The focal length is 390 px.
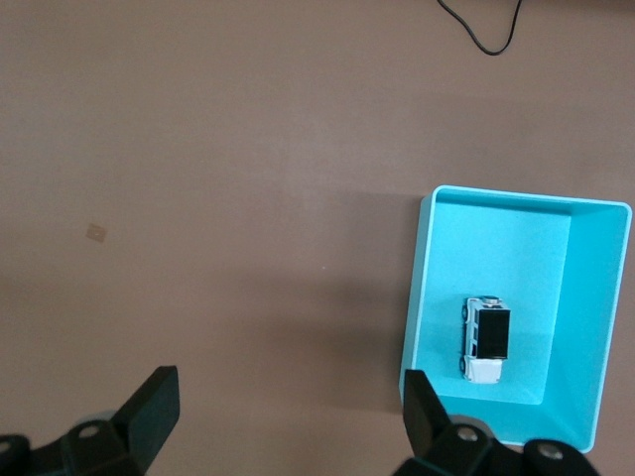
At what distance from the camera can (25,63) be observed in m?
0.57

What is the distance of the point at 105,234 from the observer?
58.7 centimetres

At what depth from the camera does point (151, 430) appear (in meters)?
0.12

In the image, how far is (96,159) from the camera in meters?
0.58

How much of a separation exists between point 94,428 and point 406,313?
0.51 meters

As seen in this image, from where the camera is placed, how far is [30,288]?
1.959 ft

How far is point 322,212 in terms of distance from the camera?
573 millimetres

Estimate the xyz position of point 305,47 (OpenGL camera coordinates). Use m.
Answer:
(-0.022, 0.281, -0.557)

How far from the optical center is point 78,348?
0.60 meters

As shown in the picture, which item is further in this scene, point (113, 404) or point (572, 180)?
point (113, 404)

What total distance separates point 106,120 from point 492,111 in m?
0.57

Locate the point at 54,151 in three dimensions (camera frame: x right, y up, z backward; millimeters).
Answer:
(-406, 135, -581)

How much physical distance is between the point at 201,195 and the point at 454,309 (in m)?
0.42

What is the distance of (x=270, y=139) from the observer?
1.863ft

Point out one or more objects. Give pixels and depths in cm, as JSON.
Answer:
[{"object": "bin", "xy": [421, 298], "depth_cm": 47.4}]

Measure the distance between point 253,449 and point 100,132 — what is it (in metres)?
0.55

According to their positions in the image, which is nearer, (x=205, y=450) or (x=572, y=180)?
(x=572, y=180)
